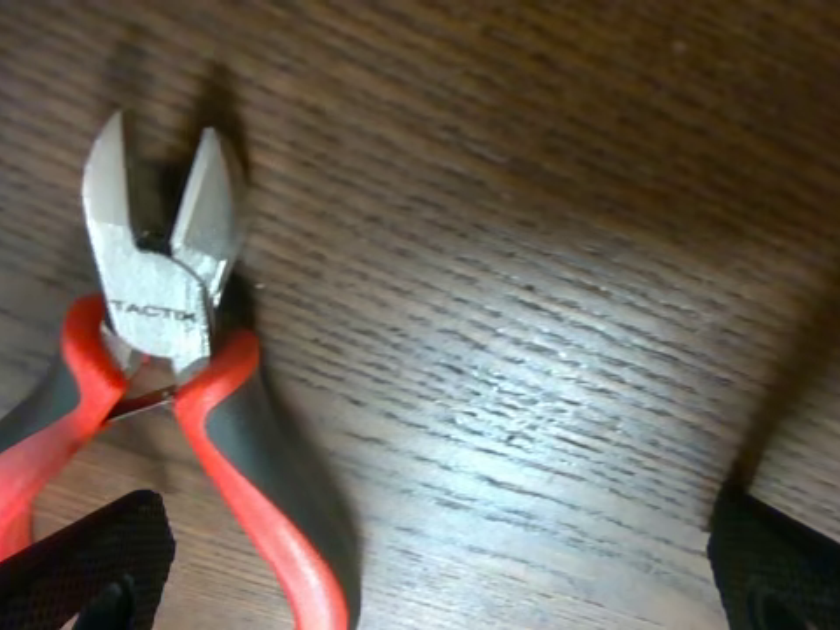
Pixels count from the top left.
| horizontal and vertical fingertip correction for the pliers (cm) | left 3.5; up 4.2 |
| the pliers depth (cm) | 6.9 |
